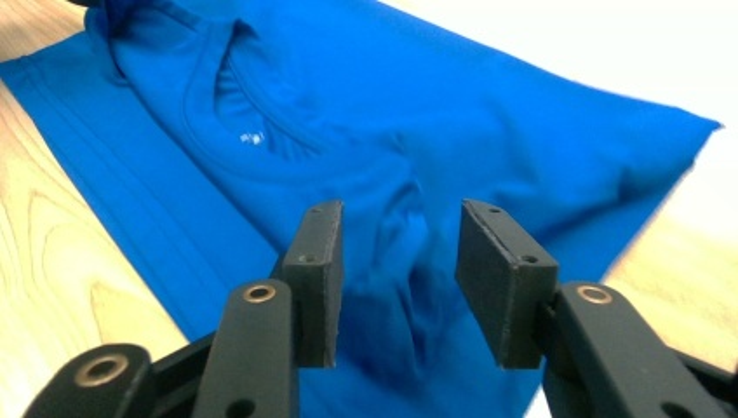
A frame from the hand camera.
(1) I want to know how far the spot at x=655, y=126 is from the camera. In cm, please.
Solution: 16.5 centimeters from the camera.
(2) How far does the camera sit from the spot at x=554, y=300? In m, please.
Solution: Maybe 0.072 meters.
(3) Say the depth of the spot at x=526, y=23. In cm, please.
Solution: Somewhere near 22.7 centimeters.
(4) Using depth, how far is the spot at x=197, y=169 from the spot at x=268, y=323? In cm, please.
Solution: About 14.4 centimeters, straight-line.
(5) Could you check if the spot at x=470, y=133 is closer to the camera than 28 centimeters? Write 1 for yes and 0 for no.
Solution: 1
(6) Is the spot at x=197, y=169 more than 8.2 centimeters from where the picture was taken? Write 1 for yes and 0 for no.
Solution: 1
